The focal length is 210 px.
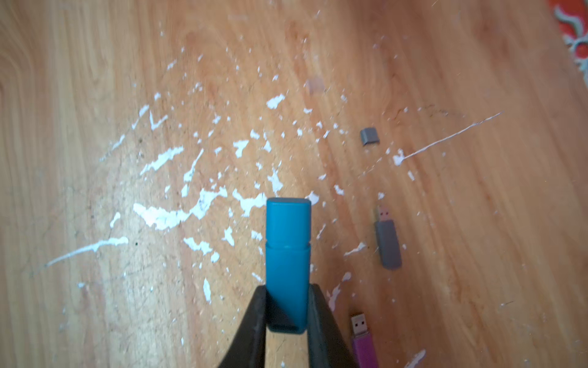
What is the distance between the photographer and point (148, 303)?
0.154 metres

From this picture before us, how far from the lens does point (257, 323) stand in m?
0.072

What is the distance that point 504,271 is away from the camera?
0.726 feet

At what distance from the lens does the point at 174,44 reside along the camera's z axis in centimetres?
19.8

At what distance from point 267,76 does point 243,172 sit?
0.097 metres

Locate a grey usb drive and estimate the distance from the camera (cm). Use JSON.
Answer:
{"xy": [388, 243], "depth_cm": 19.4}

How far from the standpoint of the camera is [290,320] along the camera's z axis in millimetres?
90

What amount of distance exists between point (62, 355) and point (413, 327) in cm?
27.4

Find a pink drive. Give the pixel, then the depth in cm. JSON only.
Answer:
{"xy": [365, 341], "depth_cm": 17.5}

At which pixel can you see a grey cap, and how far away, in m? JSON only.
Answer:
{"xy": [369, 135], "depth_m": 0.216}

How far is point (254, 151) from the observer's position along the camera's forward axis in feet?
0.633

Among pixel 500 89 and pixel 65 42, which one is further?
pixel 500 89

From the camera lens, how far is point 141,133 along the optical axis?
6.95 inches

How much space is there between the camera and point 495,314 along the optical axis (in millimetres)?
210

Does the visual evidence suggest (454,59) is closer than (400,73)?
No

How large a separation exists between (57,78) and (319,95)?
23.2 centimetres

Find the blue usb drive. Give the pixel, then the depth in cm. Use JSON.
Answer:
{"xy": [288, 255], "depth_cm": 8.9}

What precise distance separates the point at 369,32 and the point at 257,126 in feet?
0.597

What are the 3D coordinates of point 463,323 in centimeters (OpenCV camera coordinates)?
(17.1, 13.0, 20.0)

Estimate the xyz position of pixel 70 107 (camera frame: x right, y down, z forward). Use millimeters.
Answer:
(-180, -56, 170)

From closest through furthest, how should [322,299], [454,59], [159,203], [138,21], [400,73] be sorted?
[322,299] < [159,203] < [138,21] < [400,73] < [454,59]
